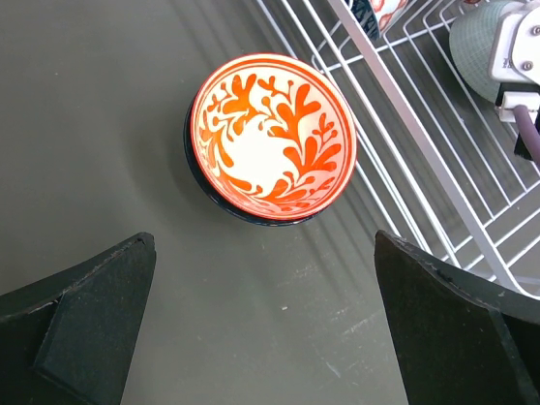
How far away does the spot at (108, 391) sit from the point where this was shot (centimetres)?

Somewhere near 10.8cm.

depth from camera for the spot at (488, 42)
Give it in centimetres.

The depth is 36.2cm.

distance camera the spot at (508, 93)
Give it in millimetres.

The spot at (508, 93) sits about 238mm away.

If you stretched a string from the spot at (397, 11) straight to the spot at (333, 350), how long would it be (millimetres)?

Best guess: 270mm.

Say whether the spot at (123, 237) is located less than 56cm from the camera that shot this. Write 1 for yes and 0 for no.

1

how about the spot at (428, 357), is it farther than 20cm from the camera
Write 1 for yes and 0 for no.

0

